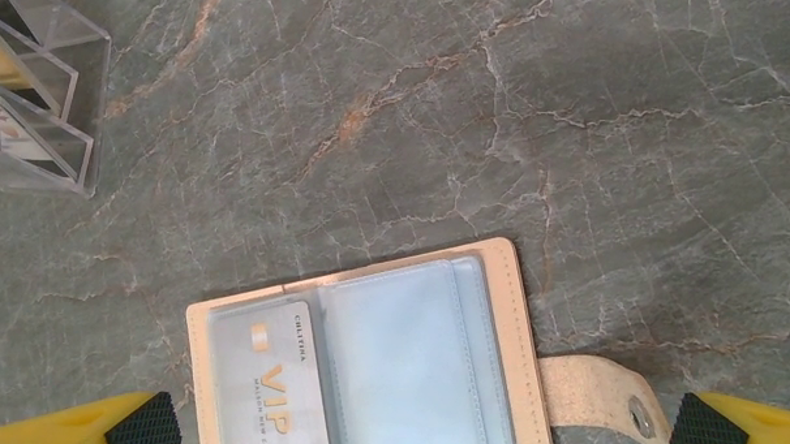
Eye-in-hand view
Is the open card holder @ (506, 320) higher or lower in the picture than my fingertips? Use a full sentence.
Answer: In the picture, the open card holder @ (506, 320) appears higher than the fingertips.
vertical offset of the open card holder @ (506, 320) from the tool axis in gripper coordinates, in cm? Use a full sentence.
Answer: The TCP, moving up or down in the gripper frame to center on the open card holder @ (506, 320), needs to go 3.0 cm down.
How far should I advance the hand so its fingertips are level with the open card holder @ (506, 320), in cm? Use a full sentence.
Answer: For the fingertips to be even with the open card holder @ (506, 320), the arm must advance 6.9 cm.
